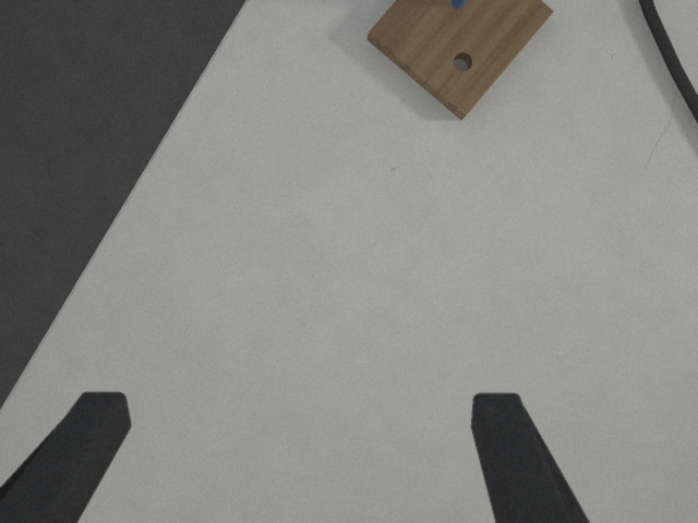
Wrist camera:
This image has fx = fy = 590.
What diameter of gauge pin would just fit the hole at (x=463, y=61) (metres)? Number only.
0.010
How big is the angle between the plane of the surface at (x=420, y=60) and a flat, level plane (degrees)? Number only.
0
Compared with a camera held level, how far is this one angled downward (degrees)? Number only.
87
